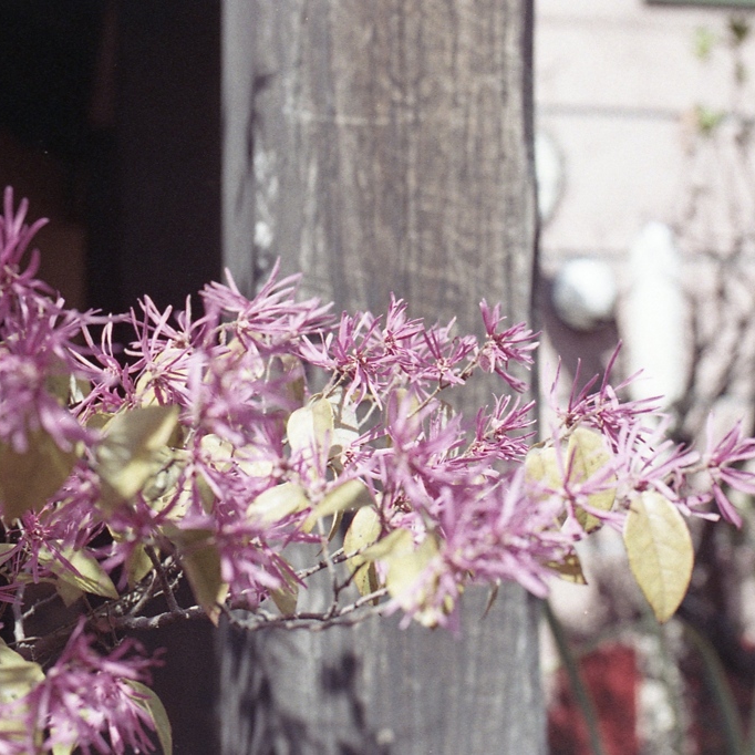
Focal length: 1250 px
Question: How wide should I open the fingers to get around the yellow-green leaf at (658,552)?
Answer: The yellow-green leaf at (658,552): about 2 centimetres.

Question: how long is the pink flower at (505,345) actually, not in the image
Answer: Best guess, 4 centimetres.

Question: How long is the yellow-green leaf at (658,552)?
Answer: Estimated 4 centimetres.

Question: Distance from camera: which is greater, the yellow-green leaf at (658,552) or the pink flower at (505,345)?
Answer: The pink flower is the farther one.

